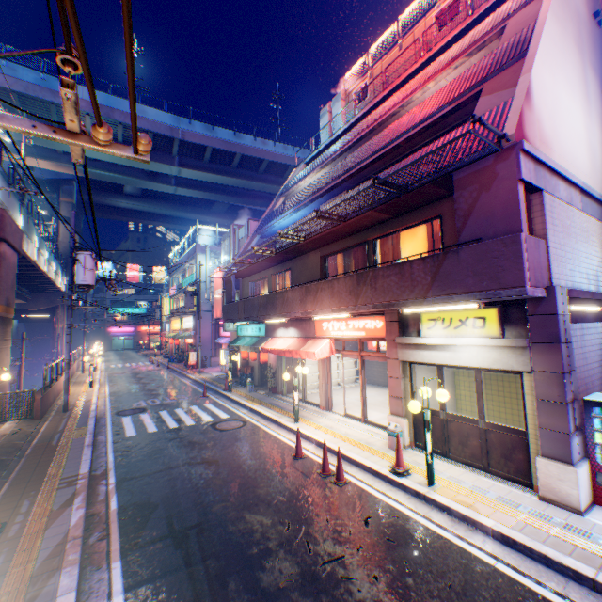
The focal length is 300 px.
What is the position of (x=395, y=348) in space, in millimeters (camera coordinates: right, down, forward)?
(2974, 1494, 9469)

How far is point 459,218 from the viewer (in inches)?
276

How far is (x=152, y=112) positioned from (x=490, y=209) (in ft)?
120

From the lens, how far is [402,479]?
7.23 m

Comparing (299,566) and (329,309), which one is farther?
(329,309)

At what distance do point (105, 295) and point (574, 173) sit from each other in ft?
264

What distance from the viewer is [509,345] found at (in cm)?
671

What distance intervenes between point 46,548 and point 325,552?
4.86 m

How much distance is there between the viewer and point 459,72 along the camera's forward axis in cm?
1197

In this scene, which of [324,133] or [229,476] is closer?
[229,476]

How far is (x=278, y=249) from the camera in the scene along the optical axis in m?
14.4

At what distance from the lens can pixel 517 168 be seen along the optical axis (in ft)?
19.8

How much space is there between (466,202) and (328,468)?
749 centimetres

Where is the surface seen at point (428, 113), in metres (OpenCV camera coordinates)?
(4.31, -6.35, 10.19)

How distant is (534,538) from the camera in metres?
5.13

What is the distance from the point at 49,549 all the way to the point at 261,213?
188 ft

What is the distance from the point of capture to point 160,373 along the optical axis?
2823cm

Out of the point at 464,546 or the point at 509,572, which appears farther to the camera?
the point at 464,546

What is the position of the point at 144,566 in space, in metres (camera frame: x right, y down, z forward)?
(-2.63, 4.46, 5.05)

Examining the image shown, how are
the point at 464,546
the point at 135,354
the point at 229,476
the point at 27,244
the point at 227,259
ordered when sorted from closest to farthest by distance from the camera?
the point at 464,546 < the point at 229,476 < the point at 27,244 < the point at 227,259 < the point at 135,354

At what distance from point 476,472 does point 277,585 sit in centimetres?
542

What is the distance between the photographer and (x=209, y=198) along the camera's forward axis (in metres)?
44.2

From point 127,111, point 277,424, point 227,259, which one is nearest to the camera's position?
point 277,424
